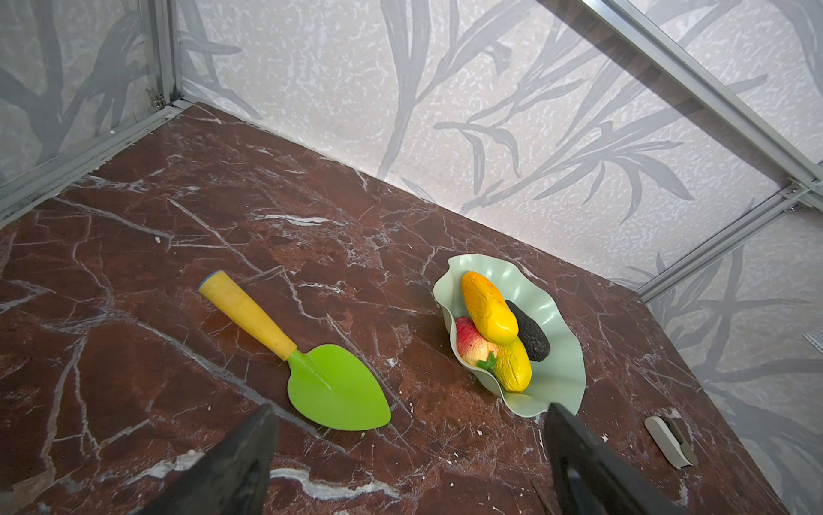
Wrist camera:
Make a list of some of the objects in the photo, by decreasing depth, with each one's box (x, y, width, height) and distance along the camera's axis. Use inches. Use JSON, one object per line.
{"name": "black avocado", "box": [506, 300, 44, 62], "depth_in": 15.6}
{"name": "pale green bowl", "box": [433, 254, 153, 164], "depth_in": 15.0}
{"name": "yellow mango", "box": [492, 337, 40, 56], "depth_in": 14.3}
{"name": "yellow mango", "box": [461, 272, 57, 73], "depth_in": 13.5}
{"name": "green garden trowel", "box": [199, 271, 192, 160], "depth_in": 11.3}

